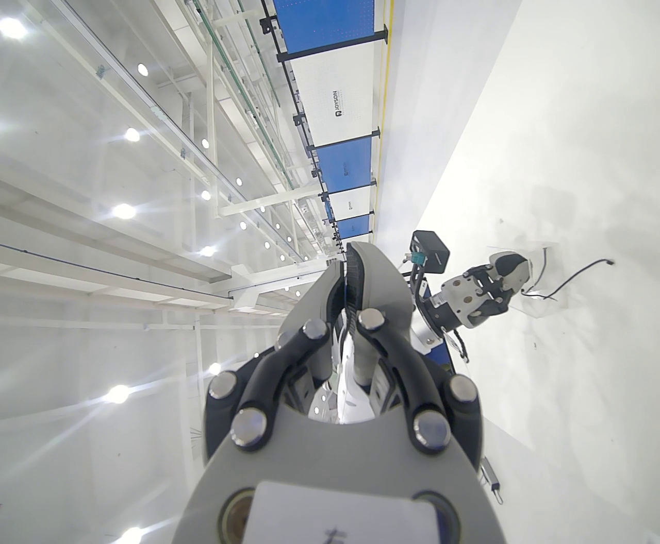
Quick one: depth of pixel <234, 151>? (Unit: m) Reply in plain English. About 5.83 m.
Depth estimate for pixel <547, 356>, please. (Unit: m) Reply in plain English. Approximately 0.36 m.
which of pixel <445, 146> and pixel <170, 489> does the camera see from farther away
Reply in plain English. Farther: pixel <170, 489>
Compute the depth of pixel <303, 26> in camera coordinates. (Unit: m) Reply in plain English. 2.27 m or so.
